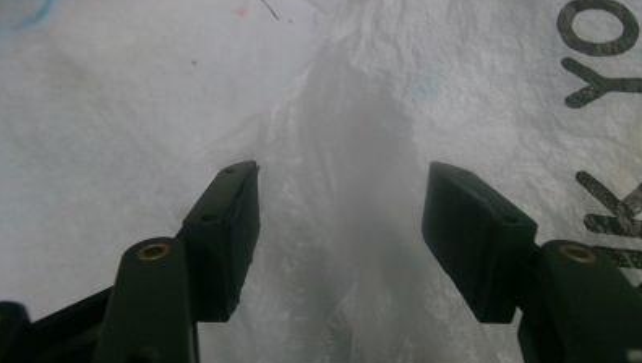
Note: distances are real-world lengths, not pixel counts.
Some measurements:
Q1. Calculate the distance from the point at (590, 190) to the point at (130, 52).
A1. Somewhere around 7.4 in.

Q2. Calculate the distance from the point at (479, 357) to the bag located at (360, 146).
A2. Somewhere around 3.0 in.

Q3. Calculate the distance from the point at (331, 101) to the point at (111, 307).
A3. Somewhere around 4.2 in.

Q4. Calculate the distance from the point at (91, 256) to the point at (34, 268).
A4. Somewhere around 0.7 in.

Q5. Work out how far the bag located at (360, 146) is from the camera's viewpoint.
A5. Estimated at 5.1 in.

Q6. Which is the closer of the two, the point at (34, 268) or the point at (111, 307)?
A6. The point at (111, 307) is closest.

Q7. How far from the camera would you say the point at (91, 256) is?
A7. 4.5 in, roughly.

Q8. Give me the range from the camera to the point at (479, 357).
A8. I'd estimate 4.0 in.

